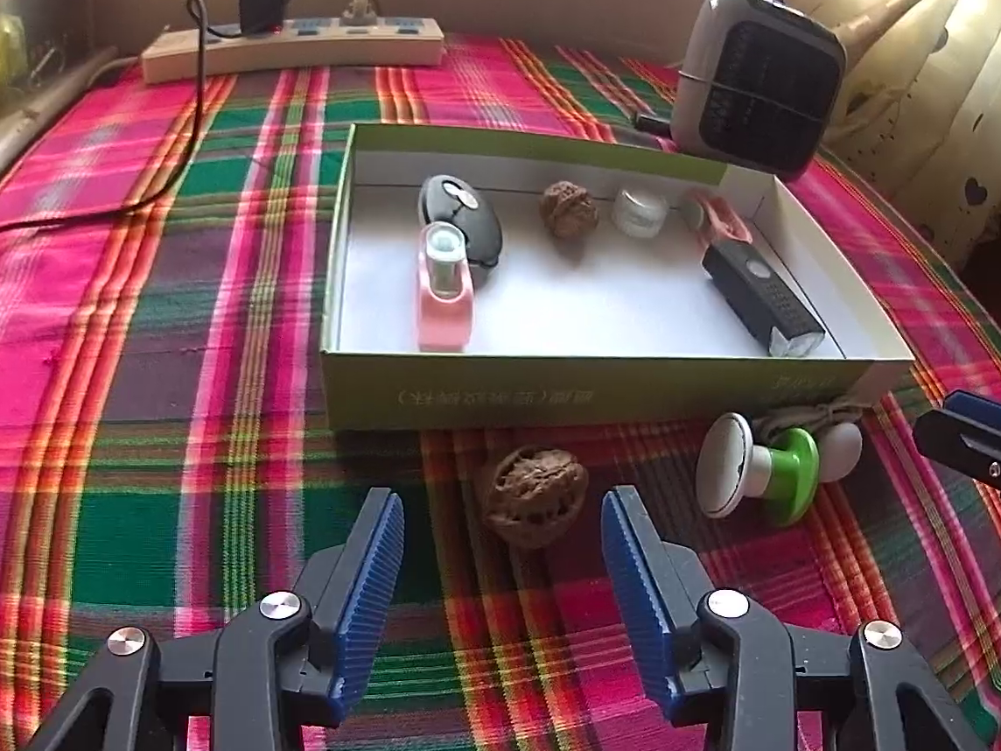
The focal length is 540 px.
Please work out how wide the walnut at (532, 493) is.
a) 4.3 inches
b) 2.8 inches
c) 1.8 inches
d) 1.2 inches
d
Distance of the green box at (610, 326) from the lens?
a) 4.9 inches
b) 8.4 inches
b
